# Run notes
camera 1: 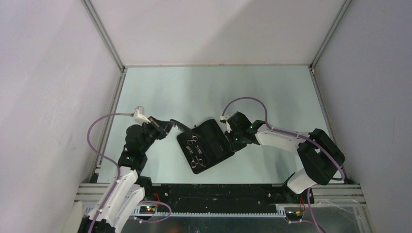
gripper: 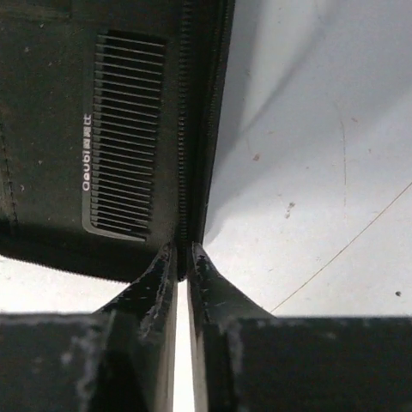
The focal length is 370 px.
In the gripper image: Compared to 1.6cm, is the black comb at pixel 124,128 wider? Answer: Yes.
